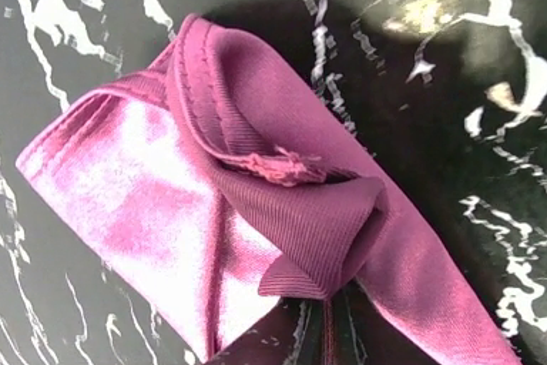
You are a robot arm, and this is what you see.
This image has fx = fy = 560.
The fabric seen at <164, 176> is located 51 millimetres from the end effector's fingertips.
